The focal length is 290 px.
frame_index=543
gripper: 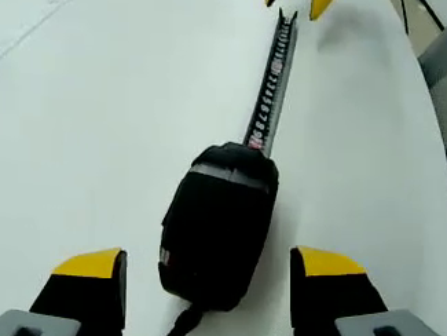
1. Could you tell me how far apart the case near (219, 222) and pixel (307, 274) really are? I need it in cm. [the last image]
4.0
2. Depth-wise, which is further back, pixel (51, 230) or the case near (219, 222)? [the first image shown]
pixel (51, 230)
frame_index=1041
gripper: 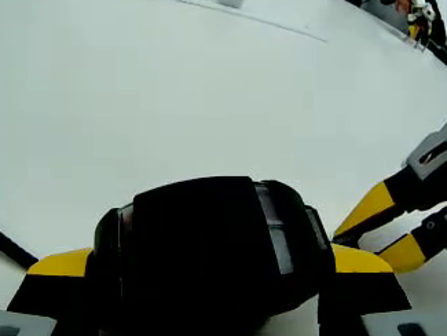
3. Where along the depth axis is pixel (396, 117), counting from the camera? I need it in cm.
38.7
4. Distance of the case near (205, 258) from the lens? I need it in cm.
7.3
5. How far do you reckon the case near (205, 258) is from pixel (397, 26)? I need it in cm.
163.5
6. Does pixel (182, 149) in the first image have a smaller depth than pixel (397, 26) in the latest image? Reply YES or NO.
YES
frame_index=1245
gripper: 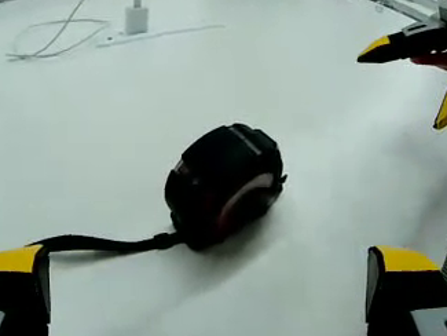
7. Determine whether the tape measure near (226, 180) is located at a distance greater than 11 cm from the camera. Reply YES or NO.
YES
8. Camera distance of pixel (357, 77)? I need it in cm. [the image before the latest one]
42.6
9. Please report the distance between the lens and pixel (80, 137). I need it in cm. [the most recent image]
28.5
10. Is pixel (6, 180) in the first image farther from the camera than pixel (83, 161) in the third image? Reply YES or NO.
NO
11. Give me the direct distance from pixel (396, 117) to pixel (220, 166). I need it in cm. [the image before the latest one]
33.1
